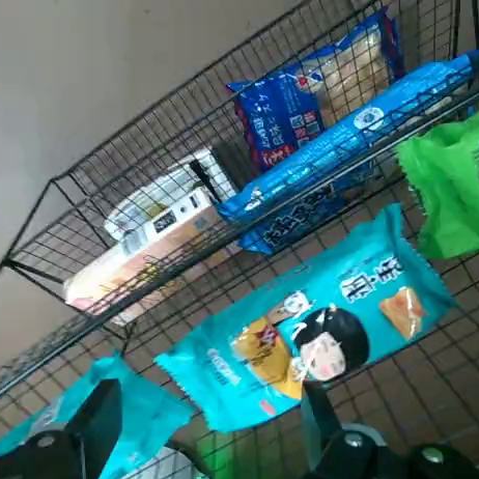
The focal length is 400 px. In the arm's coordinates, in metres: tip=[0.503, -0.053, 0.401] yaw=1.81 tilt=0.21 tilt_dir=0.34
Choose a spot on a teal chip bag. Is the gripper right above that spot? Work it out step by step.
Teal chip bag: pixel (362, 300)
Going straight down, the gripper lands at: (214, 372)
Error right in the picture ≈ 0.058 m
Error up in the picture ≈ 0.032 m
Picture right, in the arm's axes = (cos(yaw), sin(yaw)) = (cos(1.81), sin(1.81)) = (-0.237, 0.972)
Picture up, in the arm's axes = (-sin(yaw), cos(yaw)) = (-0.972, -0.237)
Move = error right * picture right + error up * picture up = 0.058 * (-0.237, 0.972) + 0.032 * (-0.972, -0.237) = (-0.045, 0.049) m
Target = tip + move = (0.503, -0.053) + (-0.045, 0.049) = (0.458, -0.004) m
Distance to move = sqrt((-0.045)^2 + 0.049^2) = 0.067 m
Lined up (within 0.02 m)? 0.067 >= 0.02, so no
